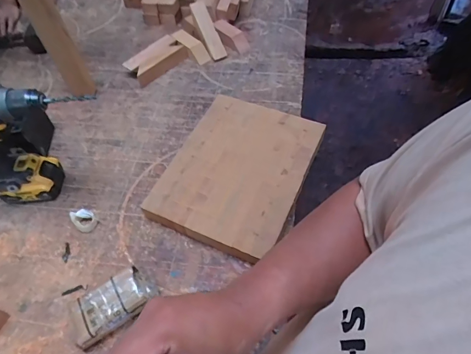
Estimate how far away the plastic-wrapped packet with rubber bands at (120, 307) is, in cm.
55.3
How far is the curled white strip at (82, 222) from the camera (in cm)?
66.2
